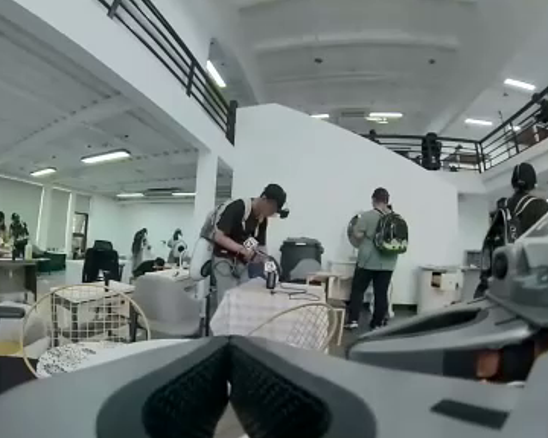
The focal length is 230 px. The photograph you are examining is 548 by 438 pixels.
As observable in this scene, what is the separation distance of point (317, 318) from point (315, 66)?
6786 mm

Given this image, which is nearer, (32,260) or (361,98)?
(32,260)

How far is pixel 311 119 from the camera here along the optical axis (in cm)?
415.5

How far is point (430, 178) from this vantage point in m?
3.79

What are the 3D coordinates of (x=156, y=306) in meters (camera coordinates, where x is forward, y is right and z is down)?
(1.132, -0.652, 0.501)

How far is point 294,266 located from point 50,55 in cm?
361.0

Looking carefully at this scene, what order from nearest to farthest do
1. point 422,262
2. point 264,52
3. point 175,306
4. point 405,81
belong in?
point 175,306 < point 422,262 < point 264,52 < point 405,81

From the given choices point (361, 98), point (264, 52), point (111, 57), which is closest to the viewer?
point (111, 57)

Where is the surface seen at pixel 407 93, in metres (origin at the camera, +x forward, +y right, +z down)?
(6.831, 4.512, -4.084)

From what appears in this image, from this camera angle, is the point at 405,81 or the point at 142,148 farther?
the point at 405,81

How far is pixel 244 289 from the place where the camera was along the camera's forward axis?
152.4cm

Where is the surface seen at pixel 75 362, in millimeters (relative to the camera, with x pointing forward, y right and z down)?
(583, -734, 563)

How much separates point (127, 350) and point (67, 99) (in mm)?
3093

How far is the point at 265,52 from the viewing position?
537.3 cm

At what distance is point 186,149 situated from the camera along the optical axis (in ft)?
12.76

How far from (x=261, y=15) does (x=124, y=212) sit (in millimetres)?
5930

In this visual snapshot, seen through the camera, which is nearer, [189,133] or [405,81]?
[189,133]

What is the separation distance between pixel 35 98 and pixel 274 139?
147.44 inches

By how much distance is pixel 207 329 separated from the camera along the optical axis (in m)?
1.42

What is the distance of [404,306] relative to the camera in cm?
351.4

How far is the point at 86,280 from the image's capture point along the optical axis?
269.6 cm

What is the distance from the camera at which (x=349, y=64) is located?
19.170 feet

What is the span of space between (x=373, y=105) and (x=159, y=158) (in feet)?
24.09
